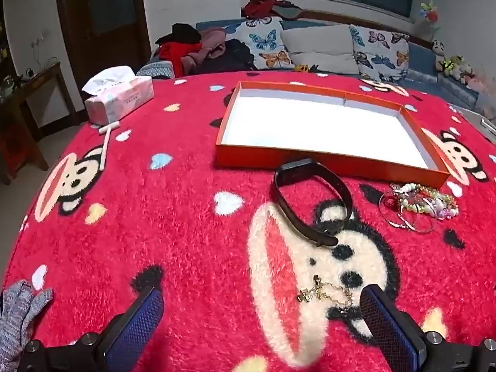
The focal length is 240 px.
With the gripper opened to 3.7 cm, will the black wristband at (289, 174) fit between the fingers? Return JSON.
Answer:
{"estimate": false}
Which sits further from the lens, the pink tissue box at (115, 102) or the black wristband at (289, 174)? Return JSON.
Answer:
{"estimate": "pink tissue box"}
